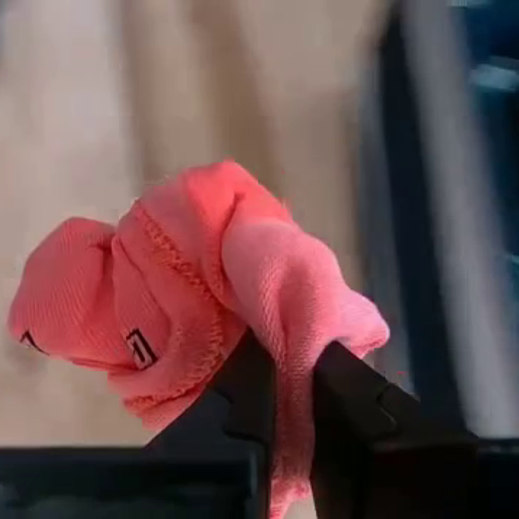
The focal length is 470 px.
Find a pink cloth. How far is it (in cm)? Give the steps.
Location: (142, 295)
Endpoints: (139, 416), (285, 210)
Size in pixels = sqrt((285 - 139)^2 + (416 - 210)^2) = 252 px
Physical size ≈ 6.0 cm
Distance = focal length * physical size / size in pixels = 470 * 6.0 / 252 = 11.2 cm
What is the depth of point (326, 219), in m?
0.284
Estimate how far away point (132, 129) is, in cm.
27.1
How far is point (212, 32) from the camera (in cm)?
29.8
